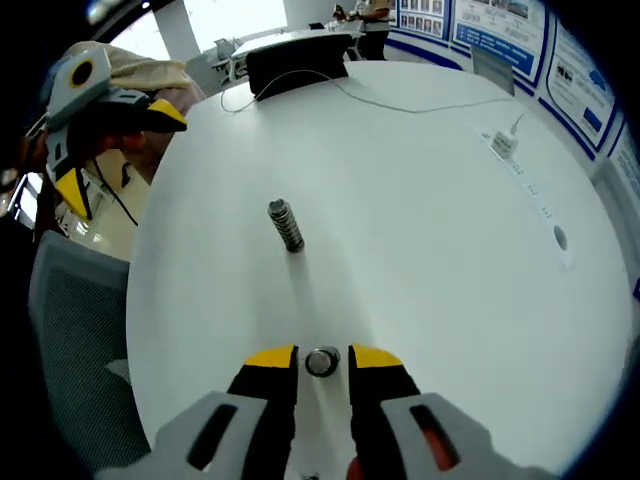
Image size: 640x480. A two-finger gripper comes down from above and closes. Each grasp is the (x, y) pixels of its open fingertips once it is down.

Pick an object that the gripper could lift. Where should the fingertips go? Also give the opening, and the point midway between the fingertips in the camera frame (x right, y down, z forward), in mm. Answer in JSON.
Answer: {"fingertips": [[305, 338], [344, 383]], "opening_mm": 38, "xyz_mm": [0, 70, 115]}

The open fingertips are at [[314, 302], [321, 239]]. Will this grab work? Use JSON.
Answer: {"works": false, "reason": "misses"}

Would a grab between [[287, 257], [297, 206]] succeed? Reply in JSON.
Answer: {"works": true}

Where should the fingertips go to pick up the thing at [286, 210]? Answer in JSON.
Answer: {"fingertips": [[264, 214], [314, 246]]}

